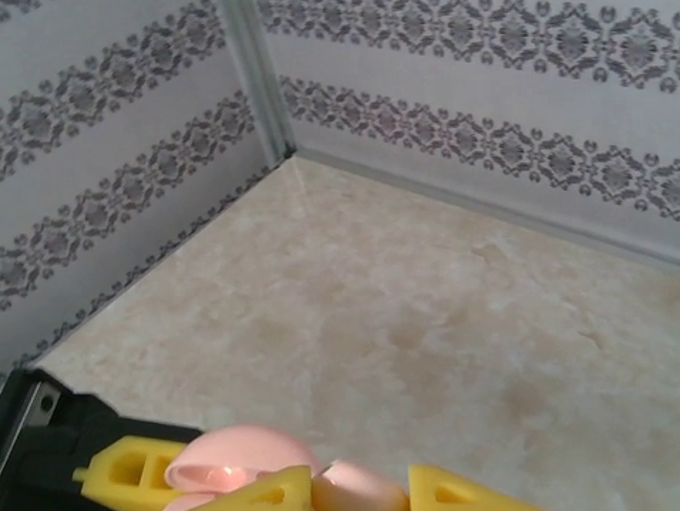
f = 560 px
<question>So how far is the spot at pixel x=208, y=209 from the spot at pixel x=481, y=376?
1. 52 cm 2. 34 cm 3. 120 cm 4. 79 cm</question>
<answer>1</answer>
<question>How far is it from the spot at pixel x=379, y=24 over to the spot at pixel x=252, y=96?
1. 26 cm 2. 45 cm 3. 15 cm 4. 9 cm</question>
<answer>1</answer>
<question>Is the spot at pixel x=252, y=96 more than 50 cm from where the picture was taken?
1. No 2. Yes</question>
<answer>2</answer>
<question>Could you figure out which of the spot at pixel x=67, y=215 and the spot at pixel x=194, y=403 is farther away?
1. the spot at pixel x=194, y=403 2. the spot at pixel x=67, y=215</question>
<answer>2</answer>
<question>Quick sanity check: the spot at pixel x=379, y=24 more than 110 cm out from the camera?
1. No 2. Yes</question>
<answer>1</answer>
